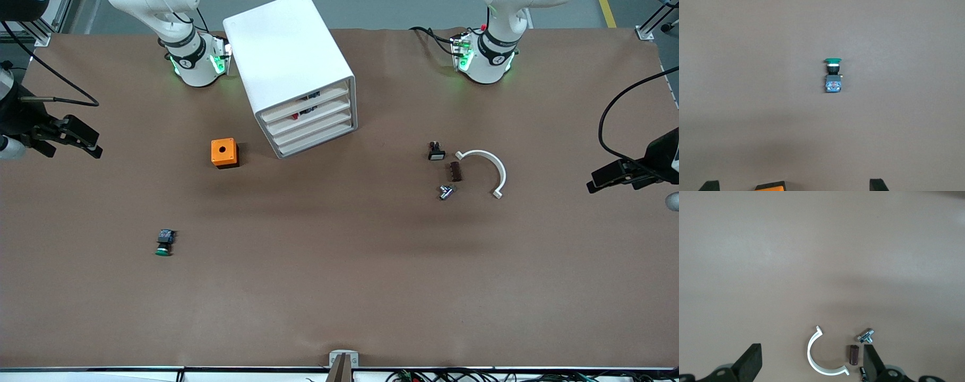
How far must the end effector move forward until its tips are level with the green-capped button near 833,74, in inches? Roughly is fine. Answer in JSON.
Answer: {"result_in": 17}
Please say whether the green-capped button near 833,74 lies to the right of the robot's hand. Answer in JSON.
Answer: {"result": true}
